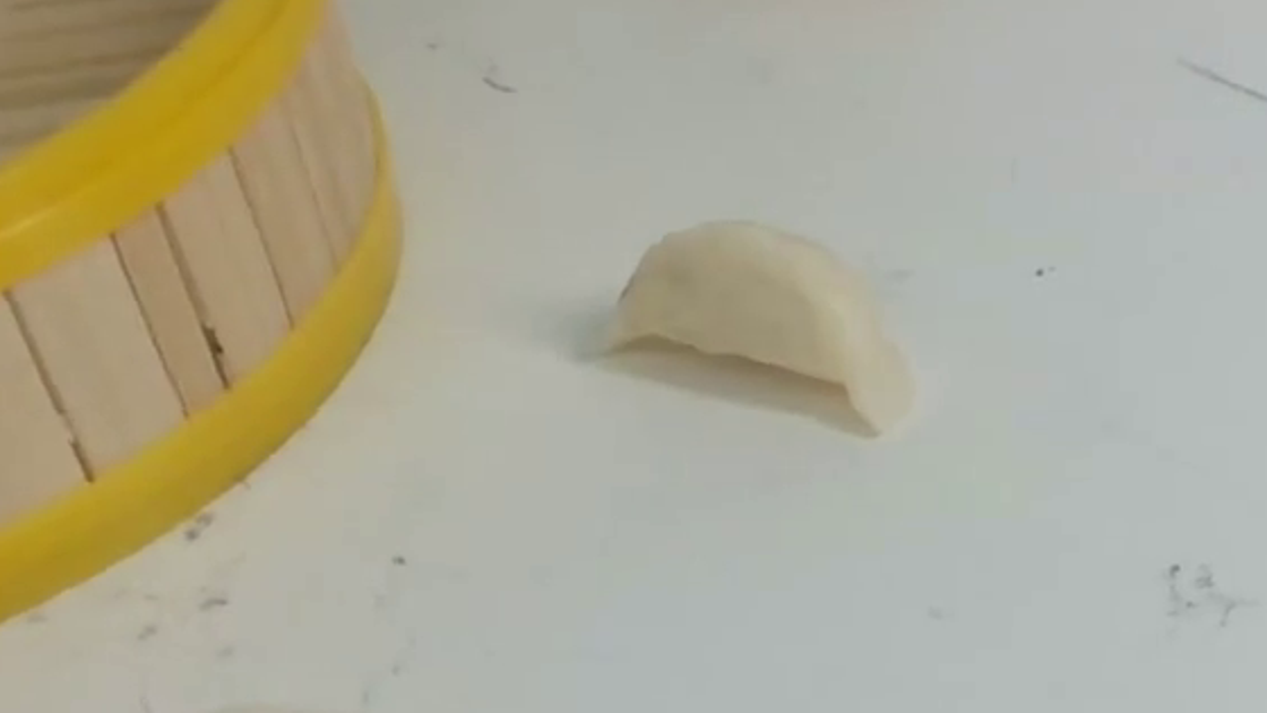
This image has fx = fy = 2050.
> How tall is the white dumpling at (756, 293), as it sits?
2.6 centimeters
